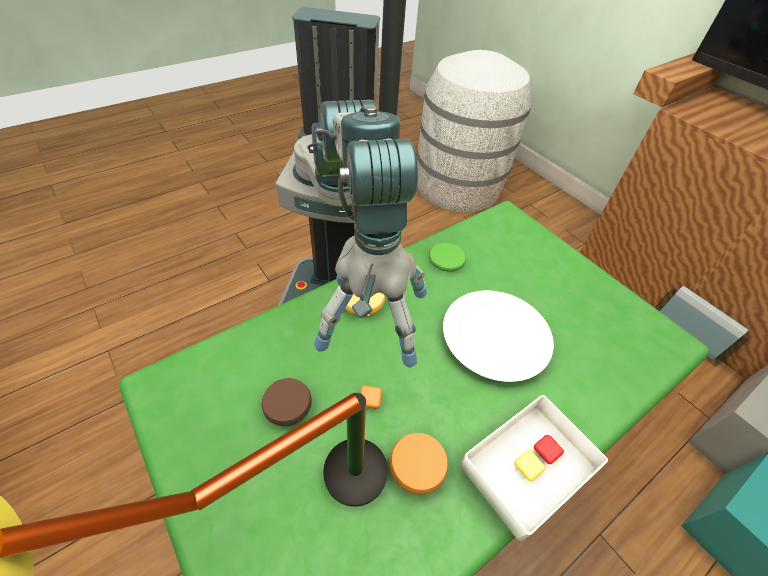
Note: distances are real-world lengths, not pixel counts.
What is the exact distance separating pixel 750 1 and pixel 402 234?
67.95 inches

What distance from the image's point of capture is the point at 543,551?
56.50 inches

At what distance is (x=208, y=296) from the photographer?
2.071 meters

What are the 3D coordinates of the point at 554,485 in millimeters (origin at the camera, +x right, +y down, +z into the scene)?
(321, 372, 803)

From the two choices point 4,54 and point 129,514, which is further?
point 4,54

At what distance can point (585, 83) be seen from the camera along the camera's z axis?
2.425m

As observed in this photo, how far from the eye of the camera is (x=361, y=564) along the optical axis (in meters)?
0.707

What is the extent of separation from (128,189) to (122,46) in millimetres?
1705

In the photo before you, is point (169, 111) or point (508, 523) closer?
point (508, 523)

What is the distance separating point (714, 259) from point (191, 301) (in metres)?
2.359

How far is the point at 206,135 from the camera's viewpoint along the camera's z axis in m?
3.014

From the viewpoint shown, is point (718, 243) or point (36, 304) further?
point (36, 304)

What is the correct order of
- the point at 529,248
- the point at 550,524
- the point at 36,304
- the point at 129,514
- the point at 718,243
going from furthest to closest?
the point at 36,304 > the point at 718,243 > the point at 550,524 > the point at 529,248 > the point at 129,514

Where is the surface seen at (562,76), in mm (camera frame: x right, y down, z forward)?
(1056, -1252, 2520)

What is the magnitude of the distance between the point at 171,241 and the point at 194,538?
1913 mm

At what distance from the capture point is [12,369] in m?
1.766

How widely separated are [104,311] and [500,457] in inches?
75.77

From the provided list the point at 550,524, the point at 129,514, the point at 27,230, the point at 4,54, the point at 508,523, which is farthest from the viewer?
the point at 4,54

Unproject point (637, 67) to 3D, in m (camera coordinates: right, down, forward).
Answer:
(1.294, -1.125, 2.173)

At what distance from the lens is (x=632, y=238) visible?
209.4cm

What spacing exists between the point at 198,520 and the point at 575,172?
108.24 inches

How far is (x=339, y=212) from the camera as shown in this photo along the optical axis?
1150mm

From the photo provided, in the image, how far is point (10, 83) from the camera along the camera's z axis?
10.468ft
